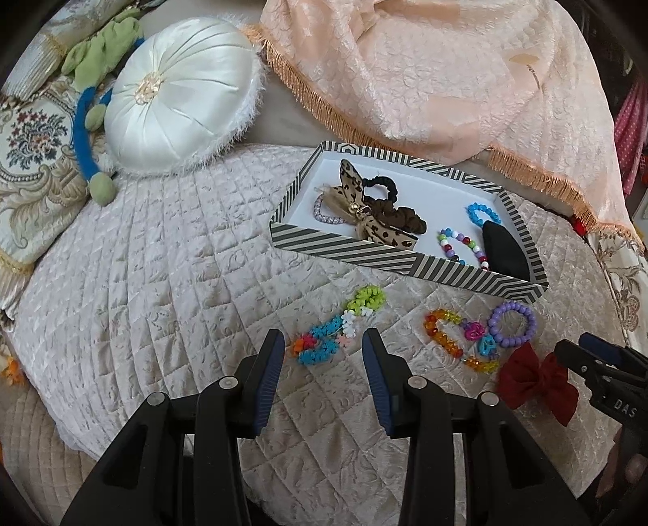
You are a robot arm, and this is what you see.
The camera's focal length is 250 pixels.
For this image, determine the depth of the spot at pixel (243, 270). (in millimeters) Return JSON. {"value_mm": 245}
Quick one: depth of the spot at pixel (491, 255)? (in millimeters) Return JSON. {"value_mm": 255}
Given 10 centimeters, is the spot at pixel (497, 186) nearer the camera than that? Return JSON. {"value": false}
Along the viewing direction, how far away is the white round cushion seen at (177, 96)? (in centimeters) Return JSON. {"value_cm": 29.2}
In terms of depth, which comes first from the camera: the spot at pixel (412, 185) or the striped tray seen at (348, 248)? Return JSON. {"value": "striped tray seen at (348, 248)"}
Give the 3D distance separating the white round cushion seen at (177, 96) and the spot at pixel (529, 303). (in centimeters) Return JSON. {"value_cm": 61.2}
